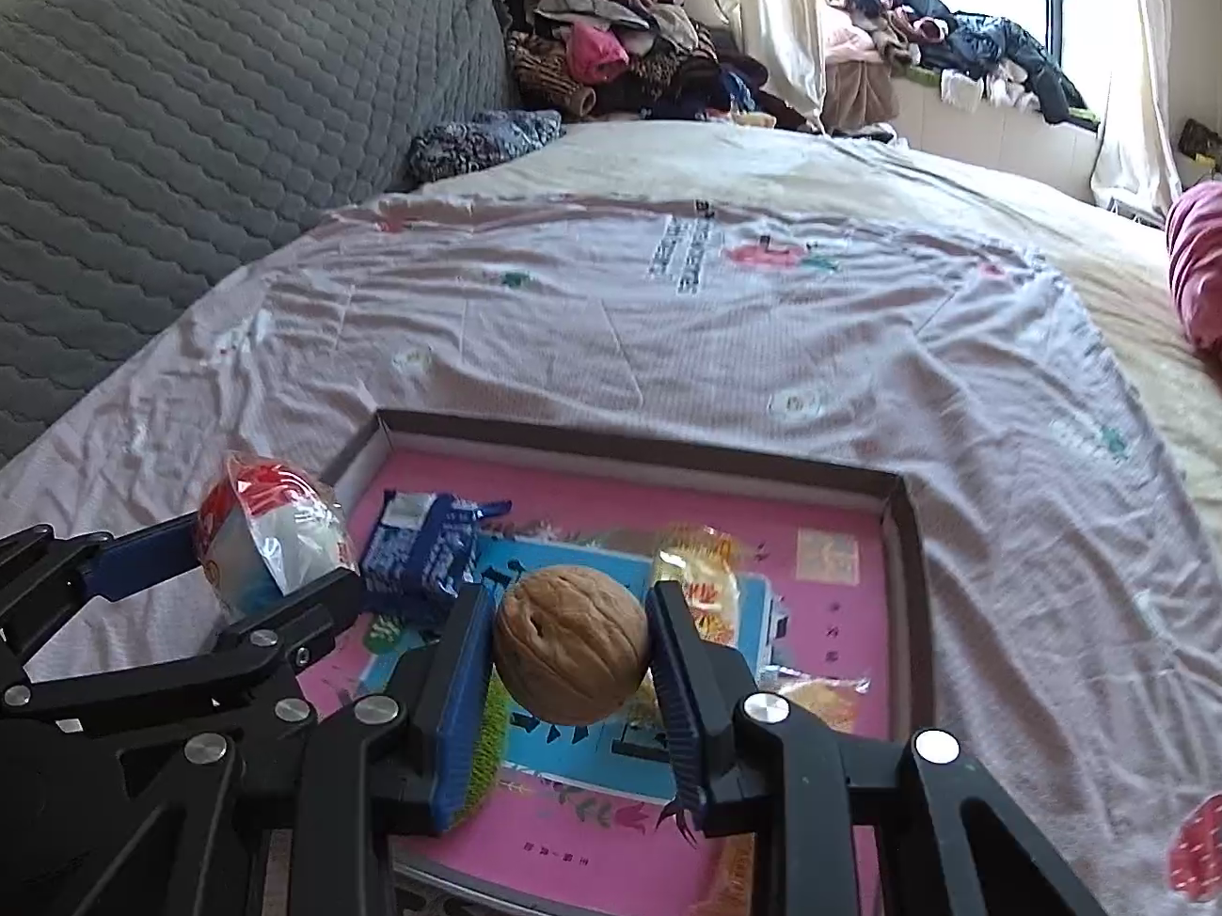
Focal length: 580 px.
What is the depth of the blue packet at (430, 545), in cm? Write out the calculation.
Actual span ≈ 6.6 cm
Opposite edges: (402, 621), (450, 495)
Span in pixels = √((450 - 402)² + (621 - 495)²) = 135 px
Distance from the camera = focal length · actual span / span in pixels = 580 · 6.6 / 135 = 28.4 cm
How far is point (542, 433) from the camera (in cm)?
31.8
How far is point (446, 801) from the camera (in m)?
0.066
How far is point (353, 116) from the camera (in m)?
0.864
